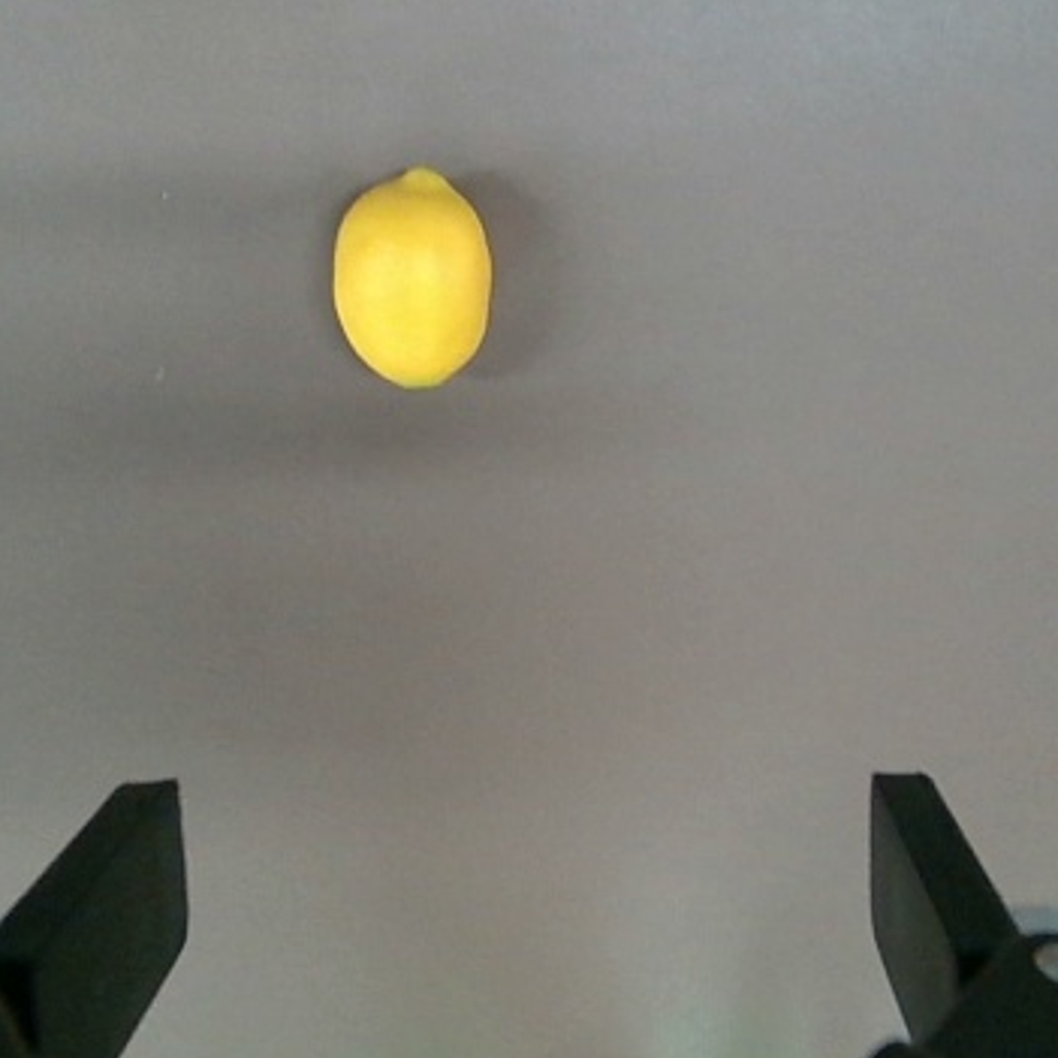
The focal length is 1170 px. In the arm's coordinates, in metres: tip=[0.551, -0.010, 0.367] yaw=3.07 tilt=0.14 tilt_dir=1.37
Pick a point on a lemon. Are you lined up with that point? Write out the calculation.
Lemon: pixel (411, 248)
Where the gripper would land: (585, 297)
Offset right in the picture ≈ -0.067 m
Offset up in the picture ≈ 0.032 m
Picture right, in the arm's axes = (cos(yaw), sin(yaw)) = (cos(3.07), sin(3.07)) = (-0.997, 0.072)
Picture up, in the arm's axes = (-sin(yaw), cos(yaw)) = (-0.072, -0.997)
Move = offset right * picture right + offset up * picture up = -0.067 * (-0.997, 0.072) + 0.032 * (-0.072, -0.997) = (0.064, -0.037) m
Target = tip + move = (0.551, -0.010) + (0.064, -0.037) = (0.615, -0.047) m
Length of the move = sqrt(0.064^2 + (-0.037)^2) = 0.074 m
Lined up (within 0.02 m)? 0.074 >= 0.02, so no
